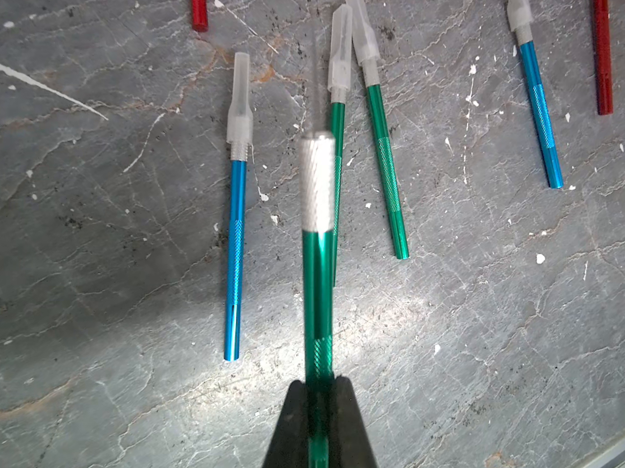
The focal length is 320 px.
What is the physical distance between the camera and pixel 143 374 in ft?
0.521

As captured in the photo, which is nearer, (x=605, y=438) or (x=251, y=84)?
(x=251, y=84)

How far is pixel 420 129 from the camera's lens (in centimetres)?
19.1

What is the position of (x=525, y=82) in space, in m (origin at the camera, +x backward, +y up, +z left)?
(-0.210, 0.097, -0.145)

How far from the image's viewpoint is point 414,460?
20.1 centimetres

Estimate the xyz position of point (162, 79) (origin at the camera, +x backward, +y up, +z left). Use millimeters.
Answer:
(-154, 70, 72)

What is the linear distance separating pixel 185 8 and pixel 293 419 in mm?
175

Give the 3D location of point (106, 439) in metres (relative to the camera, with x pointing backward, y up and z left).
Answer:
(-0.156, -0.091, 0.097)

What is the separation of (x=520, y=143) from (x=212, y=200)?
0.203 meters

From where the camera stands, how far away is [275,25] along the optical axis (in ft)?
0.545

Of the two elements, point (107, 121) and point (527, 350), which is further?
point (527, 350)

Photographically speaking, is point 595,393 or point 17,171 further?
point 595,393

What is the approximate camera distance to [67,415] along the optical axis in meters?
0.151

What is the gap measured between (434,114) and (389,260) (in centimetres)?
8.9

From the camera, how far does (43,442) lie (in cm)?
15.0

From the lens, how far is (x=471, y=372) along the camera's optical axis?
0.687ft

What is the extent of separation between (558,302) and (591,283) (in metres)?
0.035

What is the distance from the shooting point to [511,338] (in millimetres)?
217

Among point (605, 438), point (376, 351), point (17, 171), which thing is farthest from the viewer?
point (605, 438)

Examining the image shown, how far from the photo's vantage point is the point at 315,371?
82mm

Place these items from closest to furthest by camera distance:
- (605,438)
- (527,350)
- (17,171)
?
1. (17,171)
2. (527,350)
3. (605,438)

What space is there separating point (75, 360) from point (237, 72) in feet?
0.483

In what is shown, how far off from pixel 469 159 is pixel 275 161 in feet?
0.410
